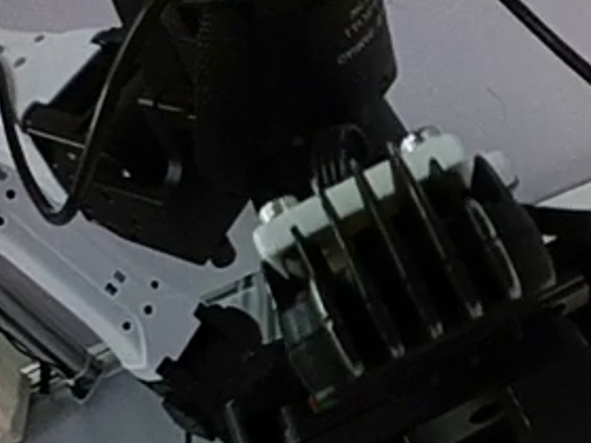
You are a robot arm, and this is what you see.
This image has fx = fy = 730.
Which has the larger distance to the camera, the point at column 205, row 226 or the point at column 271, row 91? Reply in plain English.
The more distant is the point at column 205, row 226.
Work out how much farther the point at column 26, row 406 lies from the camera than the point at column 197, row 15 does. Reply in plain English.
Something like 26.5 in.
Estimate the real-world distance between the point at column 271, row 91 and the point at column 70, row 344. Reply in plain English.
Around 27.3 in.
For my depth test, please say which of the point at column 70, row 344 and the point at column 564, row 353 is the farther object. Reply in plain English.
The more distant is the point at column 70, row 344.
